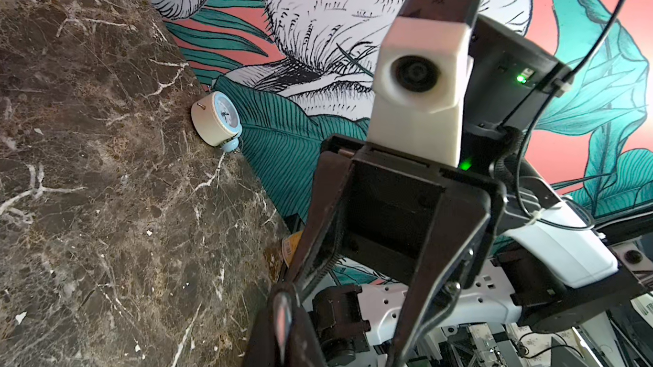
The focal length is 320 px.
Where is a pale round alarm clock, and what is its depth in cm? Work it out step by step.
Location: (214, 113)
Edges: (202, 98), (235, 148)
Span in the image = √((235 - 202)² + (148 - 98)²) = 60 px
Actual span ≈ 10.1 cm
Distance from the camera = focal length · actual span / span in the image = 320 · 10.1 / 60 = 53.9 cm
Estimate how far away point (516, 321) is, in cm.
39.6
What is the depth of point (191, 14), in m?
0.704
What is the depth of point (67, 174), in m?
0.337
